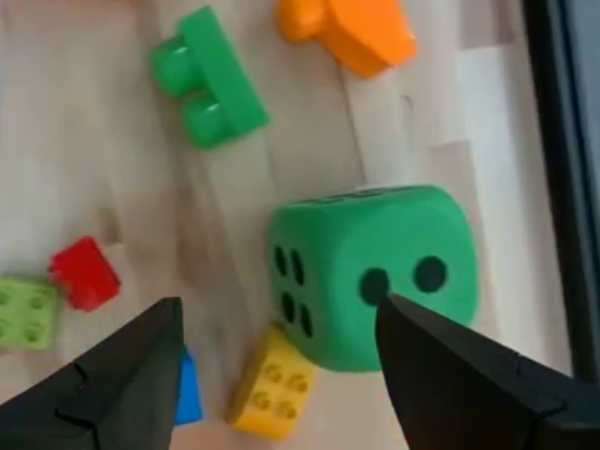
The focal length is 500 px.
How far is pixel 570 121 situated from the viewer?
1.091 ft

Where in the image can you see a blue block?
(187, 391)

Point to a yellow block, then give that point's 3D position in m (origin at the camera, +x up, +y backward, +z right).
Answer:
(276, 380), at (-0.084, -0.268, -0.013)

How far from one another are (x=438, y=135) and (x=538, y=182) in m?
0.080

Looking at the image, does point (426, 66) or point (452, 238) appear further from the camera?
point (426, 66)

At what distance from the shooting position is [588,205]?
1.119 ft

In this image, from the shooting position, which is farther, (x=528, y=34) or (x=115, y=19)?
(x=528, y=34)

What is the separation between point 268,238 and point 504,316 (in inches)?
6.73

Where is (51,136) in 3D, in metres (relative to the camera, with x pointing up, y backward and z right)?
(0.046, -0.245, -0.128)

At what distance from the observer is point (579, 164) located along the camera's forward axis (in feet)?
1.110

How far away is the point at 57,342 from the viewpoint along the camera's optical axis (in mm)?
248

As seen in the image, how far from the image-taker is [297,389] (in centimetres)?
27.1

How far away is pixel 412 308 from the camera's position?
0.100m

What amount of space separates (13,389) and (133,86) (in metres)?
0.172

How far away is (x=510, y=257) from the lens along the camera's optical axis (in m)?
0.340

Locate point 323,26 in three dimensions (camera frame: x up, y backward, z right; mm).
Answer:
(106, -273, 12)

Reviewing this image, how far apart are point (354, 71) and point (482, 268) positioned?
150 mm

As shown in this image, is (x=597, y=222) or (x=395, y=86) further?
(x=597, y=222)

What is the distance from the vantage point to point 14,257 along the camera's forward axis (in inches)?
9.47
